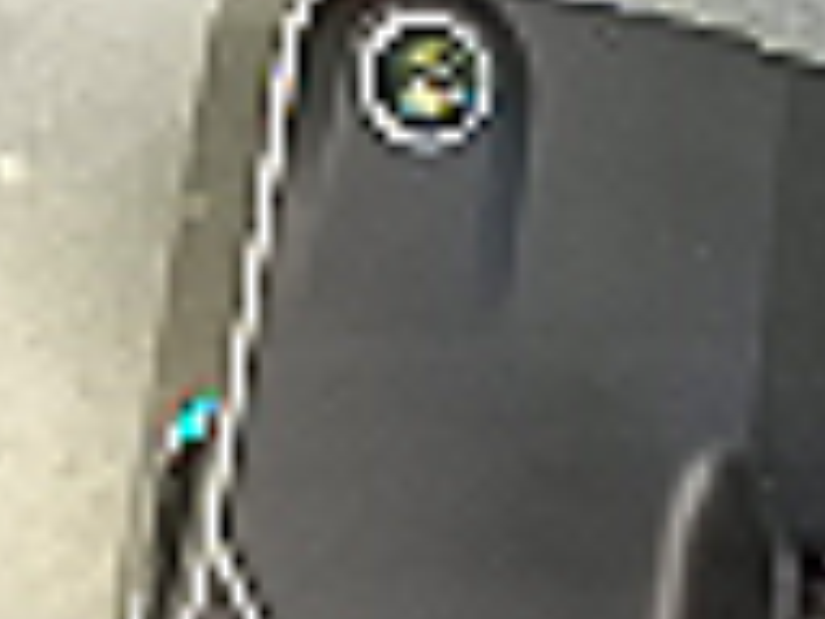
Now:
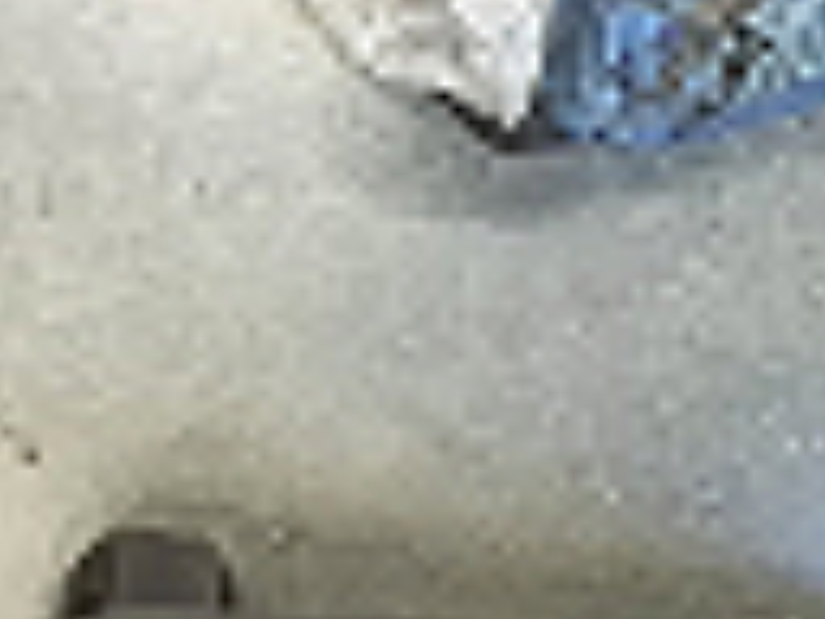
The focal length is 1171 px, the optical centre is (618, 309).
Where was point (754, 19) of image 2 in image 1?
out of view
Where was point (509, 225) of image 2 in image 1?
out of view
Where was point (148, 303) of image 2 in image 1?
out of view
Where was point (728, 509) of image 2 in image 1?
[807, 34]
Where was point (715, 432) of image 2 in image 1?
out of view
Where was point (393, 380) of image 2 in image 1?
out of view
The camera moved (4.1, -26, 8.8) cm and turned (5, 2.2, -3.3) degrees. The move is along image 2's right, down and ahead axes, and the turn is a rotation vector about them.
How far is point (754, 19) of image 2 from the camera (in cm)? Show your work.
In image 1: out of view, so can't triangulate
Depth ≈ 61.8 cm
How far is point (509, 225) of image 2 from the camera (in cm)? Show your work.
In image 1: out of view, so can't triangulate
Depth ≈ 73.3 cm
